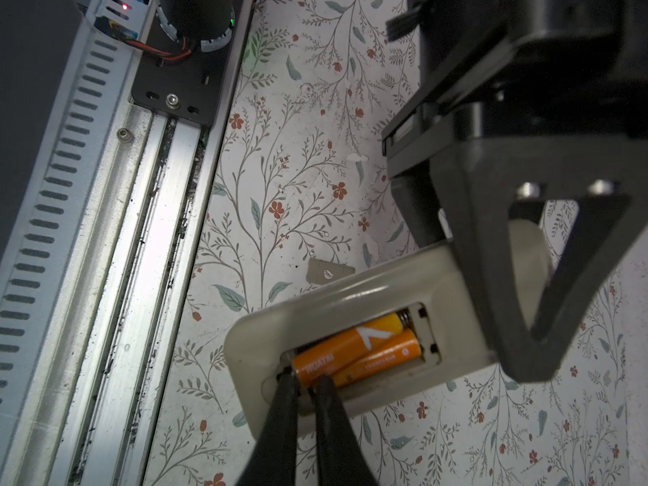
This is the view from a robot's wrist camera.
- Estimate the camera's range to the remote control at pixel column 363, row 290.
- It's 102 millimetres away.
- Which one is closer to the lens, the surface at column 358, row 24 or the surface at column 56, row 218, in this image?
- The surface at column 56, row 218 is in front.
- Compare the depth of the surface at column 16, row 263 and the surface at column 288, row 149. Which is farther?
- The surface at column 288, row 149 sits farther back.
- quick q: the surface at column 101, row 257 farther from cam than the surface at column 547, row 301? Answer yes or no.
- yes
